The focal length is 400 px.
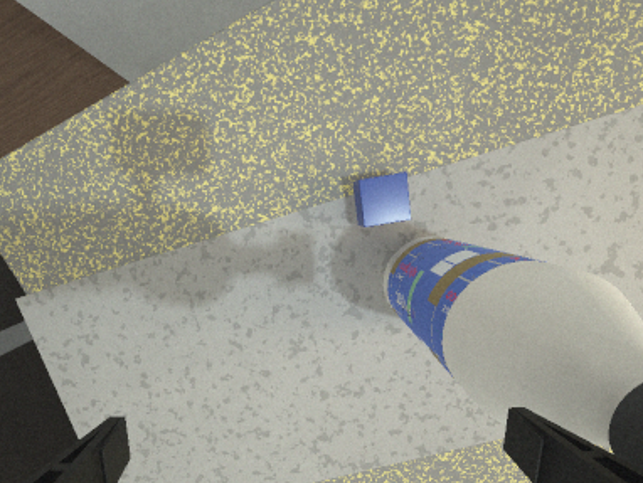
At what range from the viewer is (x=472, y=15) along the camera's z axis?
0.943 feet

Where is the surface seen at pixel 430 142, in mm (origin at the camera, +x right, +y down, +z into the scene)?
(71, -64, 293)

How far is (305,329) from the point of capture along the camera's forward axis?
298 mm

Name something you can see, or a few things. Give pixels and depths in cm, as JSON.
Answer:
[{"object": "bottle", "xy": [586, 369], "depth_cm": 11.8}, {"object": "block", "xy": [382, 199], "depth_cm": 26.3}]

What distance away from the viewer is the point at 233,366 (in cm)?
29.7

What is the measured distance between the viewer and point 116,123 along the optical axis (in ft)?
0.912

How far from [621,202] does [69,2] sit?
0.741 metres

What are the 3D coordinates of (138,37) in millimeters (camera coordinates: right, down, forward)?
(-358, -385, 792)

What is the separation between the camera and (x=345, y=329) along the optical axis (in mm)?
300

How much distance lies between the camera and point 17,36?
3.217 feet

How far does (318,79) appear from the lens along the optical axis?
0.284 metres

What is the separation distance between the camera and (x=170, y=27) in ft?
2.694
